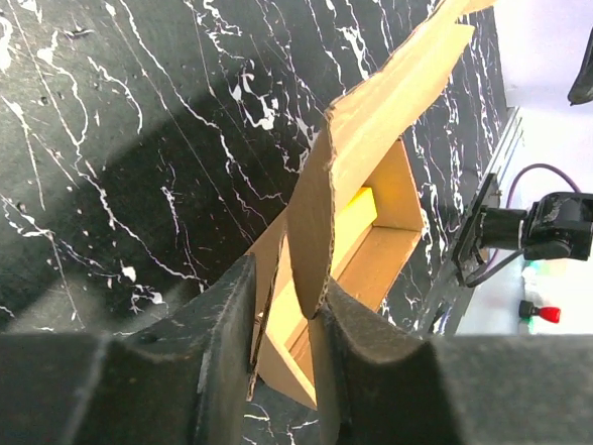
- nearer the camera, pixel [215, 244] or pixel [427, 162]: pixel [215, 244]
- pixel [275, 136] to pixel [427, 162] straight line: 10.0 inches
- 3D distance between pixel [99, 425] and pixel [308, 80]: 11.4 inches
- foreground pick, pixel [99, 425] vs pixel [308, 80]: pixel [99, 425]
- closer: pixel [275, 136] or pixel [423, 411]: pixel [423, 411]
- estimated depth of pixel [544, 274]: 35.2 inches
